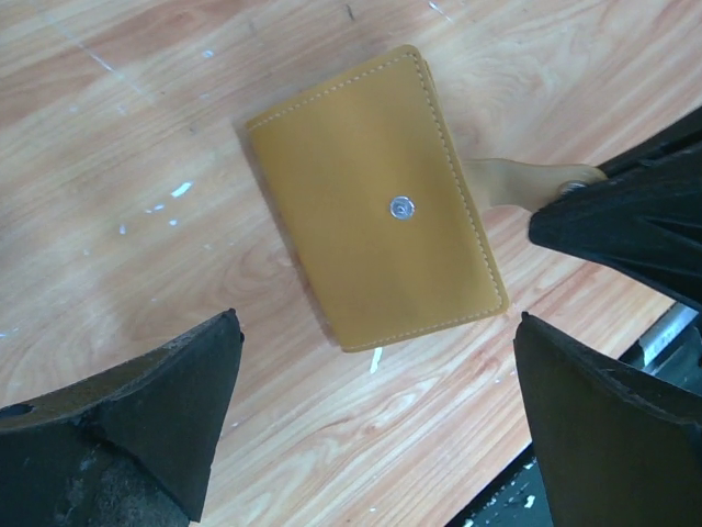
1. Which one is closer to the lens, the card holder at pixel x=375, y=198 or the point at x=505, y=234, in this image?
The card holder at pixel x=375, y=198
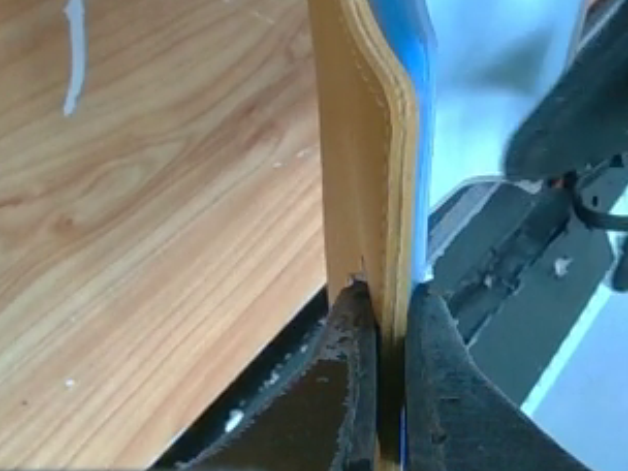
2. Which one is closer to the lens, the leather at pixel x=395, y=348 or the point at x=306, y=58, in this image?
The leather at pixel x=395, y=348
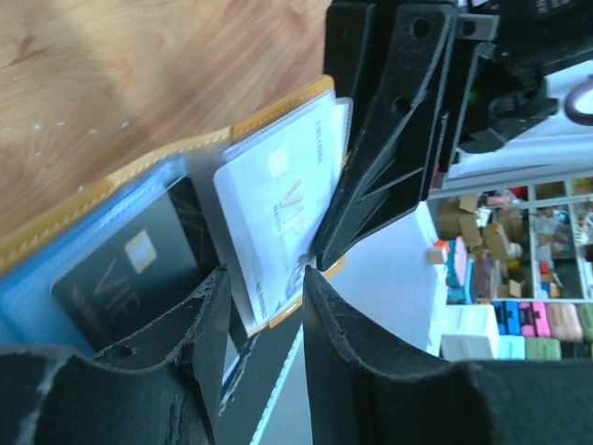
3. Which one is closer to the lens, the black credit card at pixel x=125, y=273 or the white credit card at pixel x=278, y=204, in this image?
The black credit card
